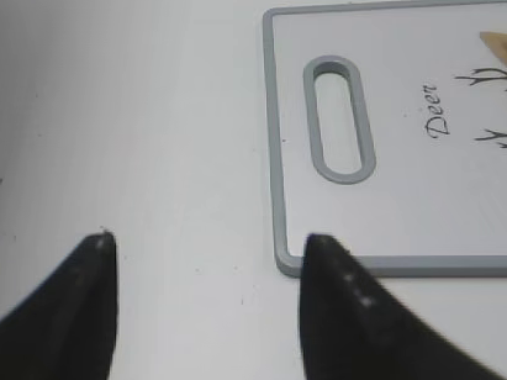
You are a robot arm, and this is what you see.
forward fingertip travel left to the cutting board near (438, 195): 8.9 inches
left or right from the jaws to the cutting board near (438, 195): Right
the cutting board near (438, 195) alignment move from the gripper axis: Right 5.6 inches, down 3.9 inches
